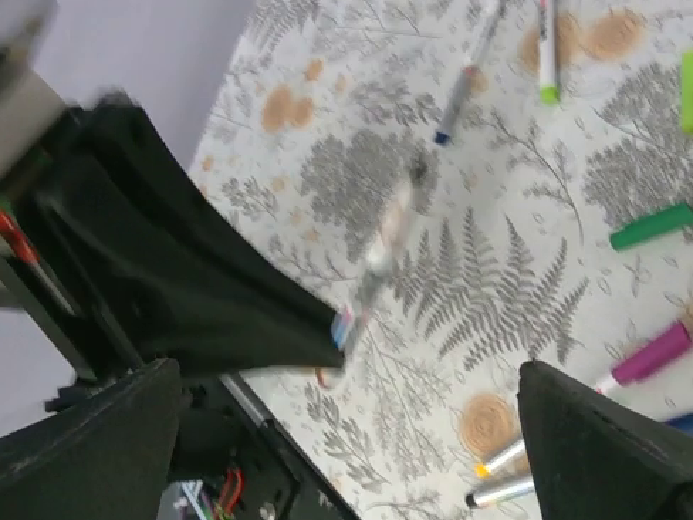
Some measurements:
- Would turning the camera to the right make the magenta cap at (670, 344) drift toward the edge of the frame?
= no
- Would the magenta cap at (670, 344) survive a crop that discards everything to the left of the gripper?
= yes
